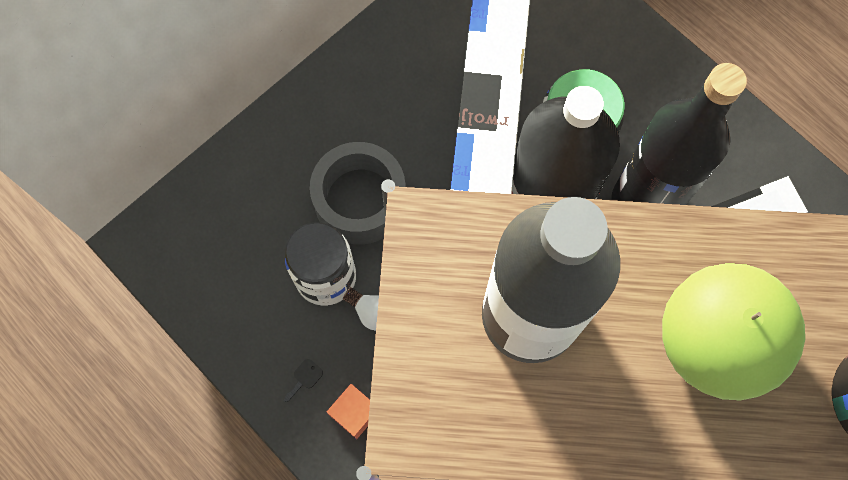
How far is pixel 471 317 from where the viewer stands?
0.615 meters

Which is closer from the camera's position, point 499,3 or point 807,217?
point 807,217

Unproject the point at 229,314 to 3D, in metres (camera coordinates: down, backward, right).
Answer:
(0.081, -1.010, -0.212)

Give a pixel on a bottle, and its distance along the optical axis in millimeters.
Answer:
(682,143), 838 millimeters

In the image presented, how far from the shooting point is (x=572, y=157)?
0.782m

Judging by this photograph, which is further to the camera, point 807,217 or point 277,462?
point 277,462

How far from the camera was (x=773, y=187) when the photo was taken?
3.324 feet

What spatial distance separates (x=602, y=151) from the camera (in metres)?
0.788

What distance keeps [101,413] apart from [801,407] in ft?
4.892

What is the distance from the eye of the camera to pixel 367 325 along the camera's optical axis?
3.218 feet

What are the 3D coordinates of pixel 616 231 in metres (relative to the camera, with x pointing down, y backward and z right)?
(-0.006, -0.632, 0.132)

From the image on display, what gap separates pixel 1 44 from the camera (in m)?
0.835

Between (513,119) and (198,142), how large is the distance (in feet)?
1.780

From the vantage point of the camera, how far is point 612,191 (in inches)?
41.35

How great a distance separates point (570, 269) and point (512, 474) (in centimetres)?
19.0

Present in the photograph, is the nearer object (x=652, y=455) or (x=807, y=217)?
(x=652, y=455)

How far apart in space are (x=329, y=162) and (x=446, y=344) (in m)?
0.445

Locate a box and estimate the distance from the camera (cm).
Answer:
(491, 97), 86.7 cm

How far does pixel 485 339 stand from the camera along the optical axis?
0.611 meters
